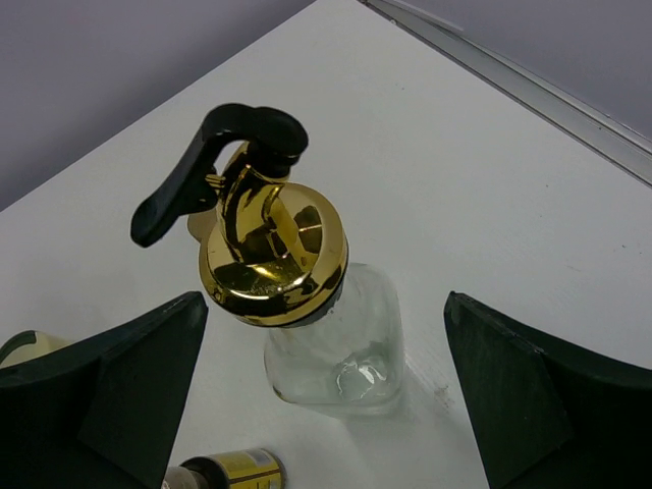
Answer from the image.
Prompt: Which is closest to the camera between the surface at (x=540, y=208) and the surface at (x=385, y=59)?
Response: surface at (x=540, y=208)

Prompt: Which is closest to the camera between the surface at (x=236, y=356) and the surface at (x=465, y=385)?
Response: surface at (x=465, y=385)

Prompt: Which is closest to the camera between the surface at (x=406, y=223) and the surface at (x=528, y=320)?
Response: surface at (x=528, y=320)

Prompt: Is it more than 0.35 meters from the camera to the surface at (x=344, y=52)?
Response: Yes

